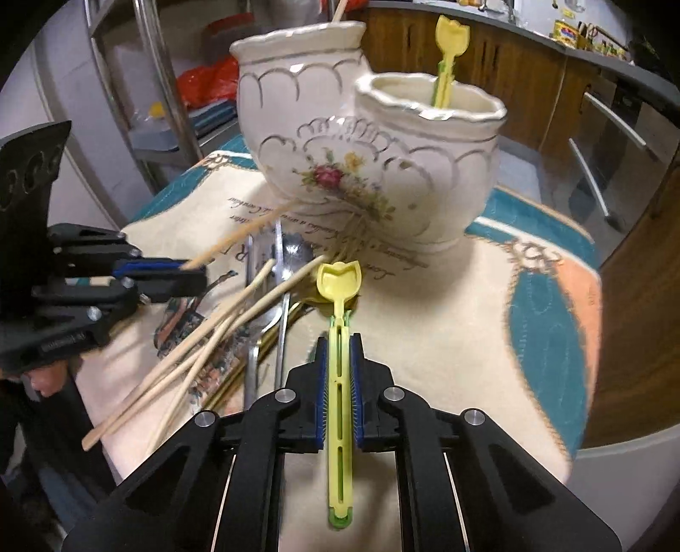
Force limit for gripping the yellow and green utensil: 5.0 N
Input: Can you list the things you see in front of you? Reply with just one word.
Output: Utensils
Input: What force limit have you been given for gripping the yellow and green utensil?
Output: The force limit for gripping it is 5.0 N.
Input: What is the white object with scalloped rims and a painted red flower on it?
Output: A ceramic utensil holder
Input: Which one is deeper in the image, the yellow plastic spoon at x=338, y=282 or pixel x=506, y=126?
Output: Seen from the camera, of pixel x=506, y=126 and the yellow plastic spoon at x=338, y=282 the further one is pixel x=506, y=126.
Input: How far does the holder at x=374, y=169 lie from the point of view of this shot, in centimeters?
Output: Seen from the camera, the holder at x=374, y=169 lies at a depth of 12.5cm.
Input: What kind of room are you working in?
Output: A kitchen
